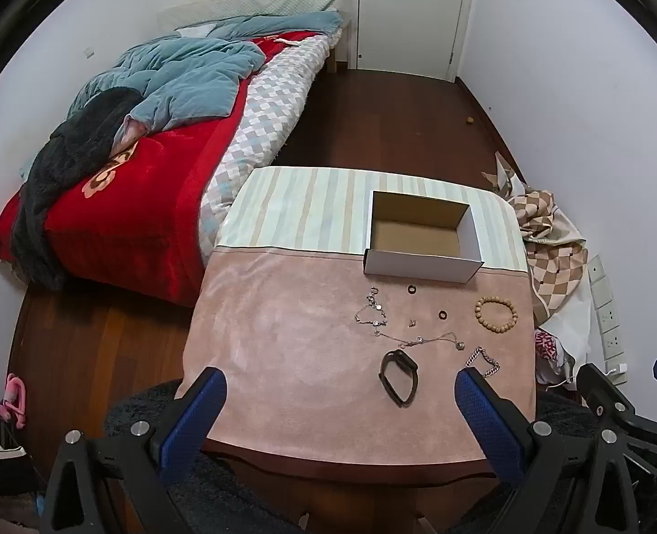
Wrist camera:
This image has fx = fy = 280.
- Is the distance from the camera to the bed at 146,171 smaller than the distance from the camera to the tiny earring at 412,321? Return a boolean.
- False
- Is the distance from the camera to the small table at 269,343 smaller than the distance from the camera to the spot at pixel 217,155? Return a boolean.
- True
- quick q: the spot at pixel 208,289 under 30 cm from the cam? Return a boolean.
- False
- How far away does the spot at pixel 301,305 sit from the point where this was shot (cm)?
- 42.1 cm, roughly.
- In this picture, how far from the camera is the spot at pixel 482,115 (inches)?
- About 59.9 in from the camera.
